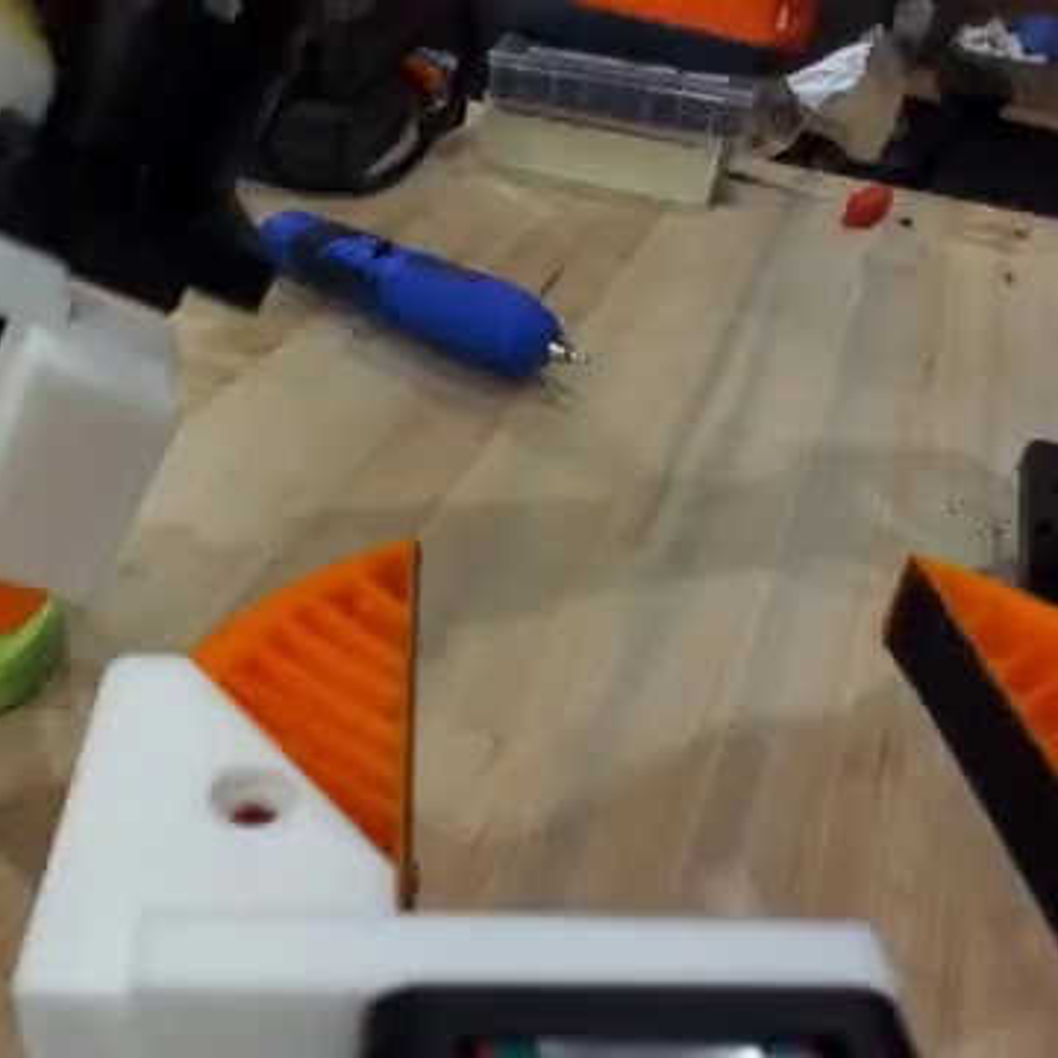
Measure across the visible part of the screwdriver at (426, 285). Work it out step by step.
Real size ≈ 4.4 cm
Edges: (407, 335), (437, 259)
Size in pixels = √((437 − 407)² + (335 − 259)²) = 82 px
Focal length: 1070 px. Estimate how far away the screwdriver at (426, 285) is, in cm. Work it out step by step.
Depth = focal length × real size / size in pixels = 1070 × 4.4 / 82 = 57.4 cm
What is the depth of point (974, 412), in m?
0.59
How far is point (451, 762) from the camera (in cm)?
36.9
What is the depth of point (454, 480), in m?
0.50
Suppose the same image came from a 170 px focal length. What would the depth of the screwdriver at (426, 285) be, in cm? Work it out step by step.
Depth = focal length × real size / size in pixels = 170 × 4.4 / 82 = 9.1 cm
